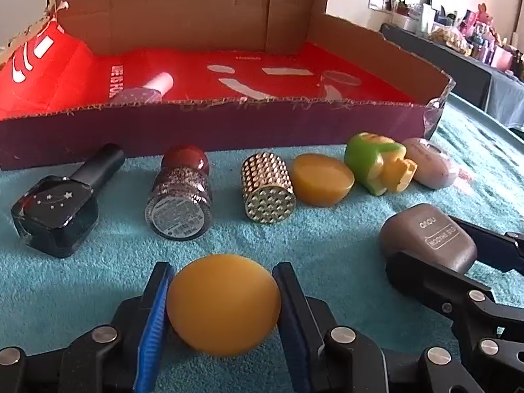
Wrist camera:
Okay, so there's the dark nail polish bottle. Is the pale pink cap at (x=163, y=83) farther from the camera than that, or closer? Format: JSON Answer: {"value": "farther"}
The gold studded cylinder is the destination. Which way should the dark nail polish bottle be pushed: left or right? Format: JSON Answer: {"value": "right"}
The red cap at (x=185, y=159) stays put; if you carried the gold studded cylinder there, would you move it right or left across the image? Format: JSON Answer: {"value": "left"}
